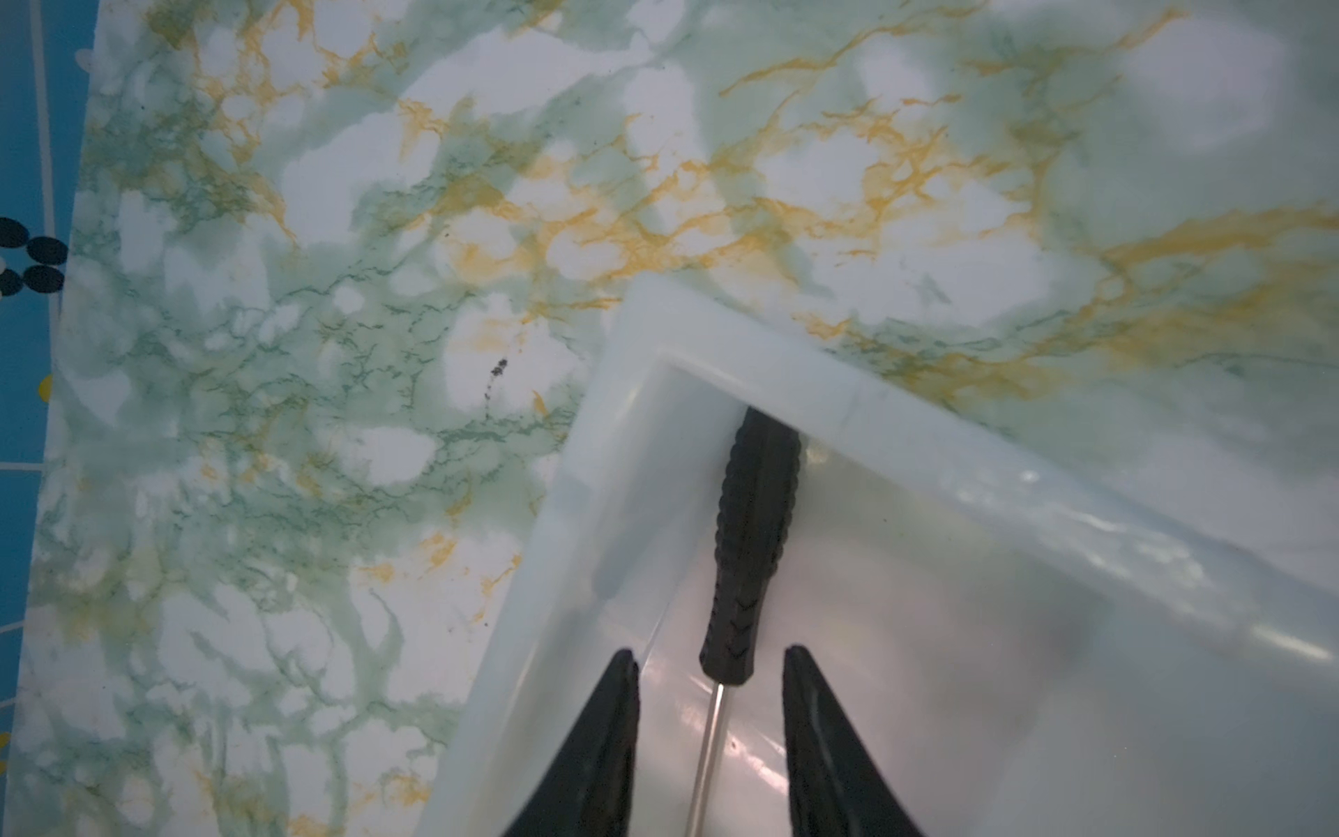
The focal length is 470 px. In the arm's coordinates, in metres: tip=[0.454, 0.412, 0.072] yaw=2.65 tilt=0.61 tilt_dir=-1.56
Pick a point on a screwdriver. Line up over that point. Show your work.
Screwdriver: at (750, 518)
Going straight down, the gripper lands at: (733, 611)
Offset right in the picture: about 0.005 m
Offset up in the picture: about 0.024 m
Picture right, in the arm's axes = (cos(yaw), sin(yaw)) = (cos(2.65), sin(2.65)) = (-0.882, 0.472)
Picture up, in the arm's axes = (-sin(yaw), cos(yaw)) = (-0.472, -0.882)
Move = offset right * picture right + offset up * picture up = 0.005 * (-0.882, 0.472) + 0.024 * (-0.472, -0.882) = (-0.016, -0.019) m
New position = tip + move = (0.454, 0.412) + (-0.016, -0.019) = (0.438, 0.393) m
Distance to move = sqrt((-0.016)^2 + (-0.019)^2) = 0.025 m
Lined up to begin with (within 0.02 m)? 0.025 >= 0.02, so no
